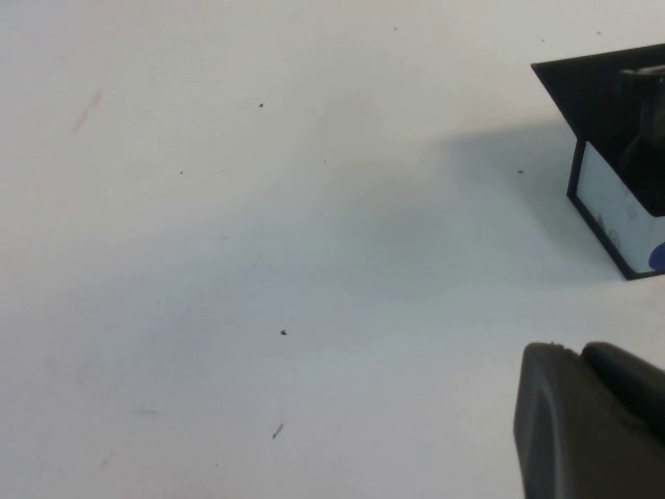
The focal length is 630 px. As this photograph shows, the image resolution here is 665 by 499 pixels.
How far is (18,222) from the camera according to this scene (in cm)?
41.8

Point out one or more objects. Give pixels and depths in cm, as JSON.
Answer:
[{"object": "case", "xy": [608, 99], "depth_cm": 32.9}]

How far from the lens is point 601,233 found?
33.7cm

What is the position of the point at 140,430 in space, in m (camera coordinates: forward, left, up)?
(0.292, 0.087, -0.080)

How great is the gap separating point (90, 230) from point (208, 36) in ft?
0.88

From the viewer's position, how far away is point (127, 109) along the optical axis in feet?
1.68

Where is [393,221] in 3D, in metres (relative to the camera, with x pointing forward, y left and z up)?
(0.373, -0.039, 0.021)

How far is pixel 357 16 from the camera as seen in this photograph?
0.58 meters

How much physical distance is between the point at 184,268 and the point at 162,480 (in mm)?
130

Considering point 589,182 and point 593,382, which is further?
point 589,182

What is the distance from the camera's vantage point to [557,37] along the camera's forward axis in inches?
19.83

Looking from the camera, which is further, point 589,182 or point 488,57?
point 488,57

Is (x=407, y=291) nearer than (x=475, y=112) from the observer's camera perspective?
Yes

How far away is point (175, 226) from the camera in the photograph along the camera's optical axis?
39.6 centimetres

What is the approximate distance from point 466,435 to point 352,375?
5.9 cm

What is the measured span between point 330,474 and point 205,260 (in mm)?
156

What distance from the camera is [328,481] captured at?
0.26m

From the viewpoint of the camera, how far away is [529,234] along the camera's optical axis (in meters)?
0.35
